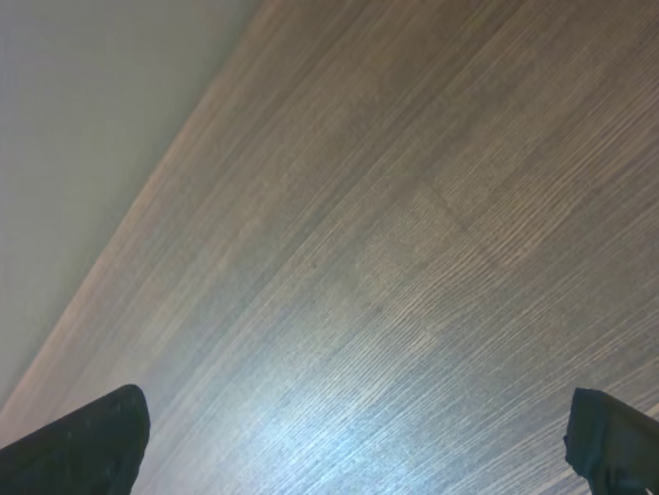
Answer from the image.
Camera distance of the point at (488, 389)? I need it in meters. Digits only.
0.315
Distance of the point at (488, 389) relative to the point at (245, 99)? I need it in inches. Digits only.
14.8
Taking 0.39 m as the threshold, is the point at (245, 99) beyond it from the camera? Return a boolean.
true
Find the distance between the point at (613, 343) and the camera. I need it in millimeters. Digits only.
274
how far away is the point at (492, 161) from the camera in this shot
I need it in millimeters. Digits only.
330
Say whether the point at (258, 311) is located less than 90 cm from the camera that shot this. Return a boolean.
true
